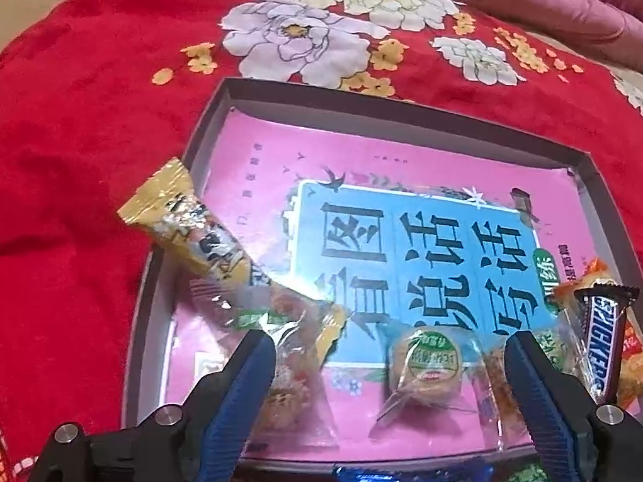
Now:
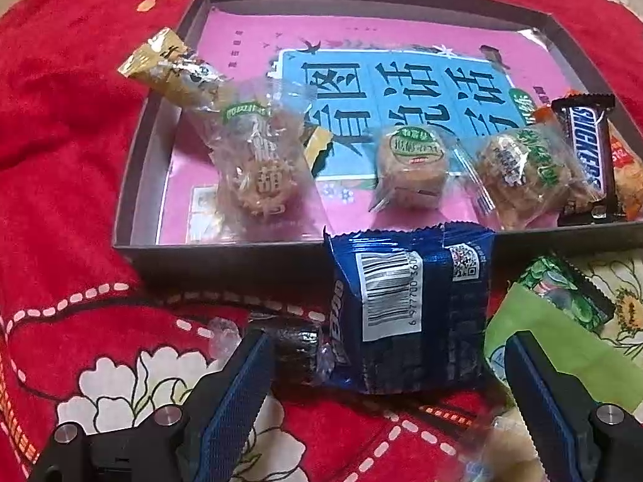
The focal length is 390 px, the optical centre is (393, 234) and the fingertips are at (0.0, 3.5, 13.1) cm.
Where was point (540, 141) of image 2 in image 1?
[556, 350]
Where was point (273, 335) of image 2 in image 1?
out of view
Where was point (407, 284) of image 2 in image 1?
out of view
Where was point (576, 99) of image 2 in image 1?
[601, 289]
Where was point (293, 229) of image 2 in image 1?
[301, 448]
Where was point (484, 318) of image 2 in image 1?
out of view
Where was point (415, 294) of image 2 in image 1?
out of view
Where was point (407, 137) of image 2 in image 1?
[424, 345]
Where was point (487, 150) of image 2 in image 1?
[501, 353]
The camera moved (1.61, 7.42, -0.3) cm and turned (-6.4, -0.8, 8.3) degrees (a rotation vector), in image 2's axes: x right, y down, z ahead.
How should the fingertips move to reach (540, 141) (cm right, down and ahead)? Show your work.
In image 1: (556, 350)
Lens distortion: too large to triangulate
Depth by eye ≈ 18.9 cm
Right of the camera ≈ 7.7 cm
Down from the camera ≈ -4.8 cm
From the fingertips = (right, down, depth) - fingertips = (7.7, -4.8, 18.9) - (0.0, 3.5, 13.1) = (7.7, -8.3, 5.8) cm
Would the fingertips close on that exact spot? no
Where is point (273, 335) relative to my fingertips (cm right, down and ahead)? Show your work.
In image 1: out of view, so can't triangulate
Depth by eye ≈ 13.5 cm
Right of the camera ≈ -4.4 cm
Down from the camera ≈ 3.7 cm
From the fingertips = (right, down, depth) - fingertips = (-4.4, 3.7, 13.5) - (0.0, 3.5, 13.1) = (-4.4, 0.2, 0.4) cm
Would the fingertips close on that exact spot? maybe
